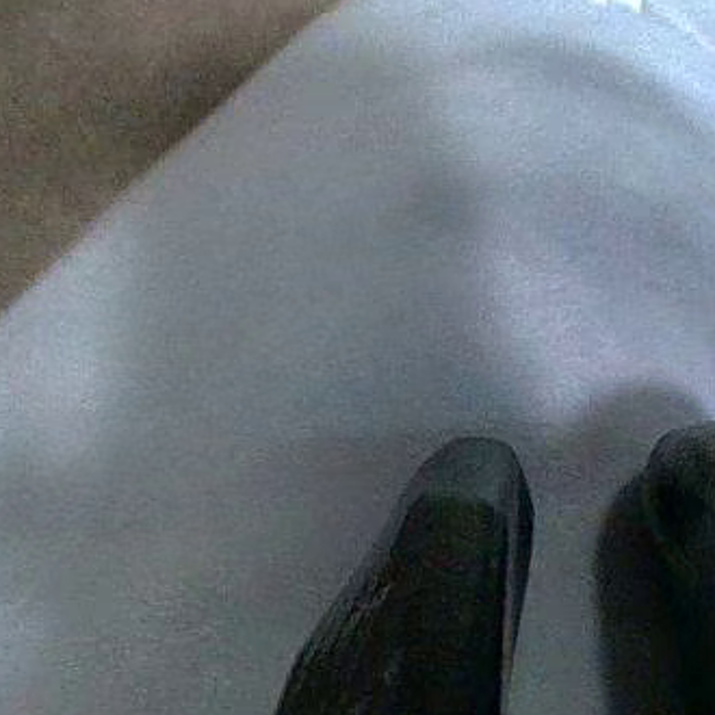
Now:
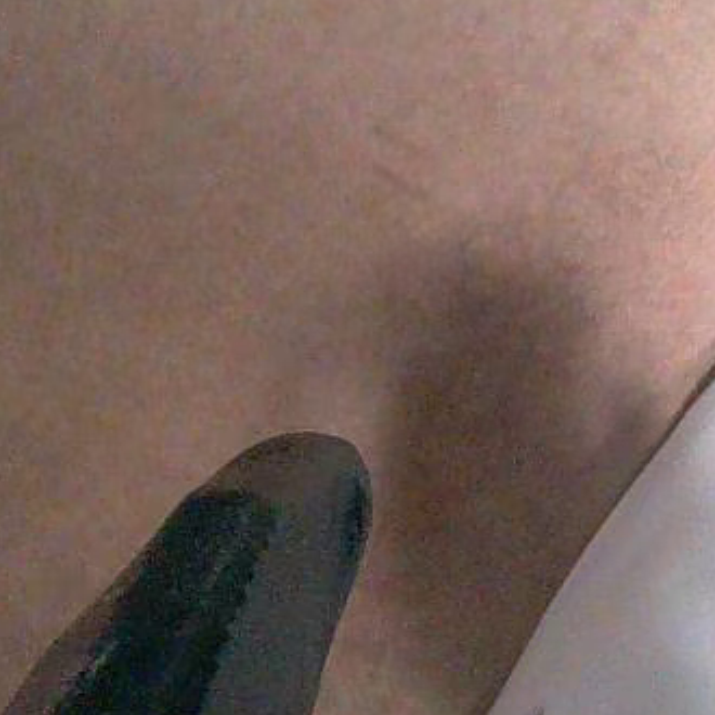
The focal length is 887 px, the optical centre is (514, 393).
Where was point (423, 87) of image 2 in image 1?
out of view
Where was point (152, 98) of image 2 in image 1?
out of view
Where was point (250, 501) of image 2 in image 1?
on the gripper
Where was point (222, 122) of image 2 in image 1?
out of view
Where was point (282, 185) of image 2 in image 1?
out of view
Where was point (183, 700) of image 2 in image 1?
on the gripper
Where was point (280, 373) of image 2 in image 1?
out of view
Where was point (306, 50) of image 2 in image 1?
out of view
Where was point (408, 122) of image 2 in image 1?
out of view
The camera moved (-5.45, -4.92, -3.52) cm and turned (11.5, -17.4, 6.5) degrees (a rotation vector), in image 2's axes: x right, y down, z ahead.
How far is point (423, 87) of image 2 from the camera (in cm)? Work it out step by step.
Match in image 1: out of view, so can't triangulate
Estimated depth ≈ 30.0 cm
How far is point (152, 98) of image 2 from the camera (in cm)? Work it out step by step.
Match in image 1: out of view, so can't triangulate
Estimated depth ≈ 29.3 cm
